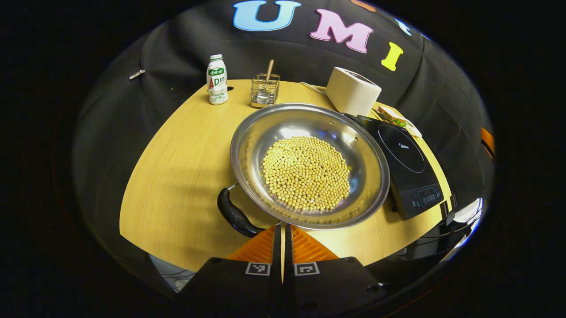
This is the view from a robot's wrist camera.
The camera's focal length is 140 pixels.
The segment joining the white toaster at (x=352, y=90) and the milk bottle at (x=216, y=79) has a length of 0.427 m.
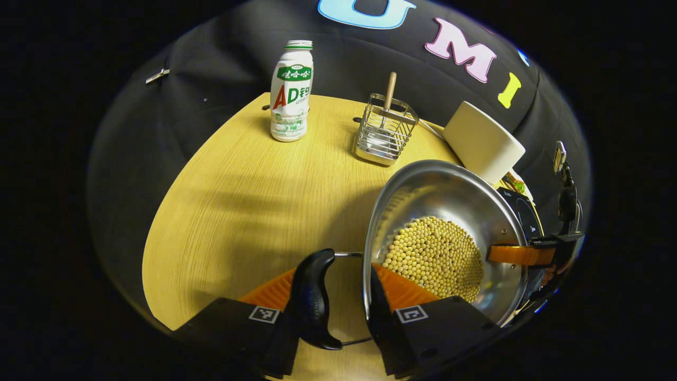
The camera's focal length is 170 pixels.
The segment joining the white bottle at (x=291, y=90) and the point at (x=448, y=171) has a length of 0.251 m.
